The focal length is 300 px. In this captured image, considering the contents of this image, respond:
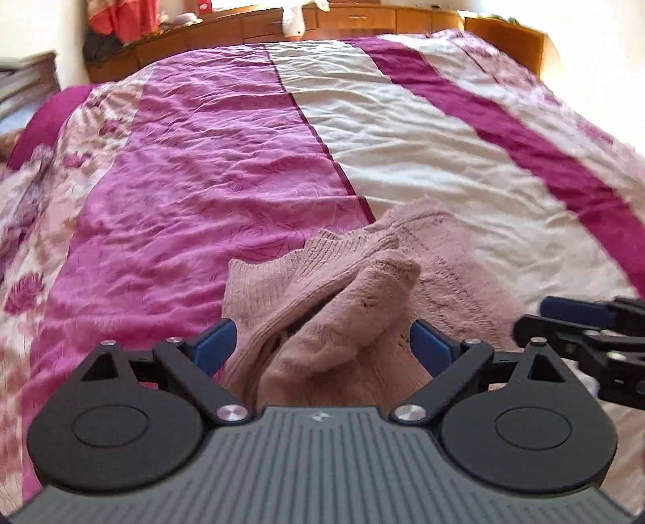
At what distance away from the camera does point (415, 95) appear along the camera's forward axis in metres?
0.633

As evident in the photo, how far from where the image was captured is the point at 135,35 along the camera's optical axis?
1.376 meters

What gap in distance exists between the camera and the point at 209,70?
802 mm

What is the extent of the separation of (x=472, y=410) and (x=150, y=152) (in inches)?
25.87

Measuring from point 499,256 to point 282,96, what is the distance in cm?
59.6

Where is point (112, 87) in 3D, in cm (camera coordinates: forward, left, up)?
(77.0, 76.1, 60.0)

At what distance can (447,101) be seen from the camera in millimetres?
604

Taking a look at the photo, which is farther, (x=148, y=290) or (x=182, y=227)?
(x=182, y=227)

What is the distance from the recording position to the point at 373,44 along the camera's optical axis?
2.829 feet

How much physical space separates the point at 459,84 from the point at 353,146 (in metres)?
0.512

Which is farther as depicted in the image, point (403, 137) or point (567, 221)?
point (403, 137)

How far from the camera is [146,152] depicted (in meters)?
0.531

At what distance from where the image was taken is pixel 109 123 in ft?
2.133

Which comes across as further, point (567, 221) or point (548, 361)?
point (567, 221)

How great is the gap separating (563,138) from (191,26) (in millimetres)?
2185

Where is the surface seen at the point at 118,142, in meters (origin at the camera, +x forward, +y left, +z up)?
(0.601, 0.517, 0.283)

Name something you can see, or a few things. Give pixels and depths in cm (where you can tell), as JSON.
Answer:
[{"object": "low wooden cabinet", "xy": [351, 20], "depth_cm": 171.2}, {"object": "pink knit sweater", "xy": [439, 263]}, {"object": "loose sleeve", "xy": [354, 311], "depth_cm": 15.0}]

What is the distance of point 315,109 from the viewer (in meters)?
0.588
